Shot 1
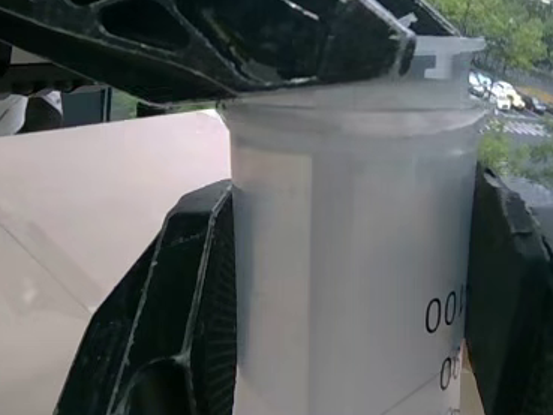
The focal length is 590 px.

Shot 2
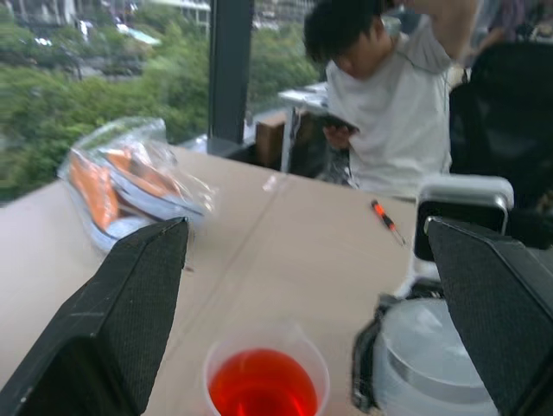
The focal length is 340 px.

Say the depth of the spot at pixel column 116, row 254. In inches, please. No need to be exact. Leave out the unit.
3
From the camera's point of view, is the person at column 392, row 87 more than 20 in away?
Yes.
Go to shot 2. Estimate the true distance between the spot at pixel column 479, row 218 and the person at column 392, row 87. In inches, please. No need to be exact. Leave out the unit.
34
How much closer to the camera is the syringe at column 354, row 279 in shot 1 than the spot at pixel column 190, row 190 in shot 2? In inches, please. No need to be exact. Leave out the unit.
17
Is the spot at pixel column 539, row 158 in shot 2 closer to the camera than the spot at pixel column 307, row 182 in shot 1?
No.
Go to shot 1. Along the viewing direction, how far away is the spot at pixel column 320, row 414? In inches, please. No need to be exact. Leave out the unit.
4
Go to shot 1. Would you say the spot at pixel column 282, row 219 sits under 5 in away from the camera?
Yes.
